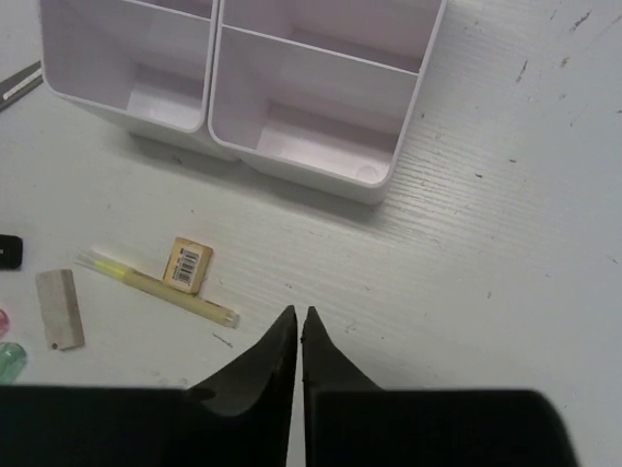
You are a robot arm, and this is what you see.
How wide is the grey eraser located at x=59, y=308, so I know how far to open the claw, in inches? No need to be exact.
about 1 inch

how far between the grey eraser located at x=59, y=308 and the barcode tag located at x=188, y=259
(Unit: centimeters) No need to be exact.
about 10 centimeters

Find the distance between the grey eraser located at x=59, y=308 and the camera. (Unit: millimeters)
about 291 millimeters

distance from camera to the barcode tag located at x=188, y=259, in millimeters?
about 276 millimeters

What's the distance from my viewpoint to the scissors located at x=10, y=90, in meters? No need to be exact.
about 0.30 meters

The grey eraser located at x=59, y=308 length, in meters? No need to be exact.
about 0.05 meters

